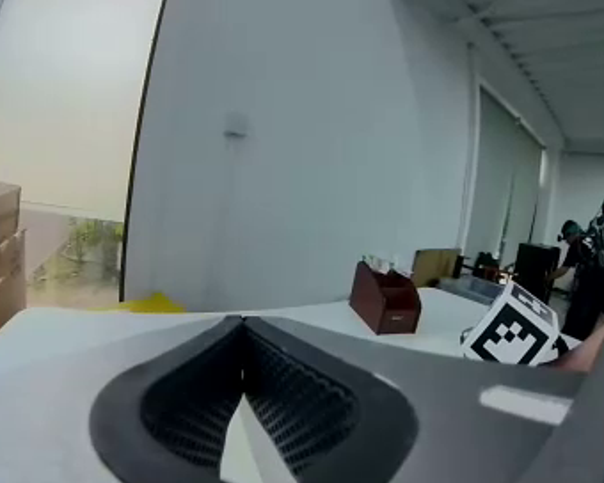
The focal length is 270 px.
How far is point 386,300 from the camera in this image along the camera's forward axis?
61.7 cm

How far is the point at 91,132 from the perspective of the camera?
89.9cm

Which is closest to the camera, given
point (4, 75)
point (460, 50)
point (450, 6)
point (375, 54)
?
point (4, 75)

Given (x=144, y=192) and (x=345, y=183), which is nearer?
(x=144, y=192)

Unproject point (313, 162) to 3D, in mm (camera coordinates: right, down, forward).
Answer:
(61, -359, 1208)

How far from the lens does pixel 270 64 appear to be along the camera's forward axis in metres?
0.974

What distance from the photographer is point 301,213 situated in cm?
124.2

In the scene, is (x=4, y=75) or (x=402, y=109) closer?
(x=4, y=75)

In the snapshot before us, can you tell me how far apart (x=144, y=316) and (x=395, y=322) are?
1.678 feet

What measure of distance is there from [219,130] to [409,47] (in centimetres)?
135.6

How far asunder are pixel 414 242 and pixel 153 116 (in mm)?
1680

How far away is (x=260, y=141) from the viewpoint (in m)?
1.041

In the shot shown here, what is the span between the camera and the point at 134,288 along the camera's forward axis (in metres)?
0.900

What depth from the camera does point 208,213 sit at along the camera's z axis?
100.4cm

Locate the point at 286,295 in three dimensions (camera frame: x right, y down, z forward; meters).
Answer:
(-0.068, 0.263, 1.319)

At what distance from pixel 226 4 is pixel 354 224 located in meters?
1.212

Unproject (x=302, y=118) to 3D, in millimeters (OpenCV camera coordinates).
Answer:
(20, -544, 1121)

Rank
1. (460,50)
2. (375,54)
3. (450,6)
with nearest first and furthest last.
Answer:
(375,54), (450,6), (460,50)

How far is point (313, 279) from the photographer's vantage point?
4.543 feet

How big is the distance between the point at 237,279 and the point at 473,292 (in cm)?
156.5

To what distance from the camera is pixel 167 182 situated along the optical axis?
882mm

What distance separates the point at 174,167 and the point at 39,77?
0.844m

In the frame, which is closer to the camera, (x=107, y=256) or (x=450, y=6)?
(x=107, y=256)
